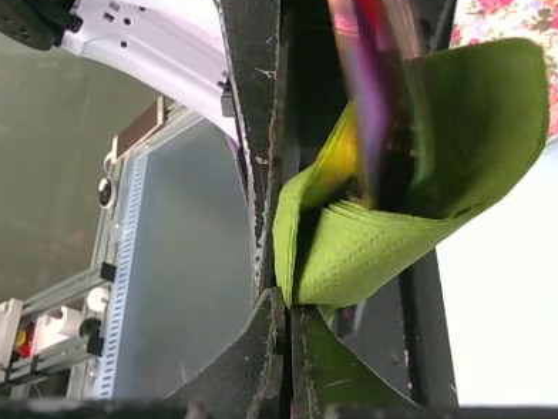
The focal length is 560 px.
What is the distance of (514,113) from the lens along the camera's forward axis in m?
0.10

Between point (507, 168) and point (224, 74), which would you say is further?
point (224, 74)

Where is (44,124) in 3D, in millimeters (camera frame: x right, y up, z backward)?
(-712, 257, -1721)

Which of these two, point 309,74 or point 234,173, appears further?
point 234,173

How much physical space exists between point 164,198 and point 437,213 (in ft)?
2.69

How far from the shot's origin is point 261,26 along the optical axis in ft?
0.49

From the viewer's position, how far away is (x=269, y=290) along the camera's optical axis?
0.14 meters

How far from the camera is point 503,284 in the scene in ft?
1.54

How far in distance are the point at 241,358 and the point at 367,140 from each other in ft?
0.16

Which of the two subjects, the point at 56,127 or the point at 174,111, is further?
the point at 56,127

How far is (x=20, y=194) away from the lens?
1.70 metres

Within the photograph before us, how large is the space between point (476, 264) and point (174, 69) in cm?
31.3

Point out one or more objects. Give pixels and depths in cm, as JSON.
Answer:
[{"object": "pink-purple utensil", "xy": [367, 59], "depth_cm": 10.3}]

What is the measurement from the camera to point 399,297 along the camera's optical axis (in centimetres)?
53.0

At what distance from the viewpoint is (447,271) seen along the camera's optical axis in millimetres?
510

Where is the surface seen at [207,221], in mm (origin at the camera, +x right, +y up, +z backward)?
(-102, -18, -796)

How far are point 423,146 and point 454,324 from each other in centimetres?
41.0

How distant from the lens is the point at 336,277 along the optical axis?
122 millimetres
